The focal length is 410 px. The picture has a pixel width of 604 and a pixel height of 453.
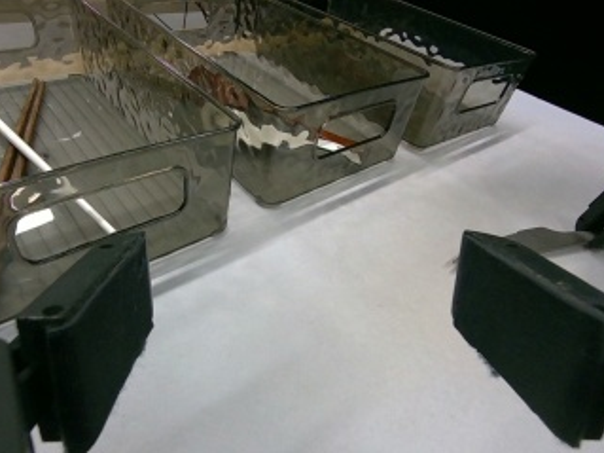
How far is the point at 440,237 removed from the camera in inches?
11.78

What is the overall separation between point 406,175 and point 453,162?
0.202 ft

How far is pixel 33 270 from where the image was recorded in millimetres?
177

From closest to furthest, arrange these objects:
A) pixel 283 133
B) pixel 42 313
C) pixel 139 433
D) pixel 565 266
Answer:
pixel 42 313, pixel 139 433, pixel 283 133, pixel 565 266

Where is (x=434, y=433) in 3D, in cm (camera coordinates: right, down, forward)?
(6.0, 9.4, 19.0)

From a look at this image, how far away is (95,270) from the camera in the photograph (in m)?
0.076

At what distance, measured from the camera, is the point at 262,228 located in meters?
0.272

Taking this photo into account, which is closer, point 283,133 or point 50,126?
point 283,133

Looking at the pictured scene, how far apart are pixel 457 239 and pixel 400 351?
0.115 m

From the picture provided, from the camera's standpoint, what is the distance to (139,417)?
0.552 feet

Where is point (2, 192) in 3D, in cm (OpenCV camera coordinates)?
(-11.5, -1.3, 14.8)

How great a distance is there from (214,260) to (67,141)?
0.164m

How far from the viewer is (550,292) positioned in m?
0.074

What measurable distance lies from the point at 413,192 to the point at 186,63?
201 mm

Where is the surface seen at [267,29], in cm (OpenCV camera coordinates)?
(-3.9, -22.0, 45.6)

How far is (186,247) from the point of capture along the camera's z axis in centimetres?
24.6

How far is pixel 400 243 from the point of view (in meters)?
0.286

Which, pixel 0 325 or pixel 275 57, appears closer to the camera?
pixel 0 325

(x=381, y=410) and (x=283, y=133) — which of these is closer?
(x=381, y=410)

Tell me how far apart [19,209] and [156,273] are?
84mm

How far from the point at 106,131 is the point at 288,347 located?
0.760ft

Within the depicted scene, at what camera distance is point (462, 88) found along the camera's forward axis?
365 millimetres

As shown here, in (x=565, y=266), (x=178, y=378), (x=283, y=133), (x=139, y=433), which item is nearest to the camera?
(x=139, y=433)
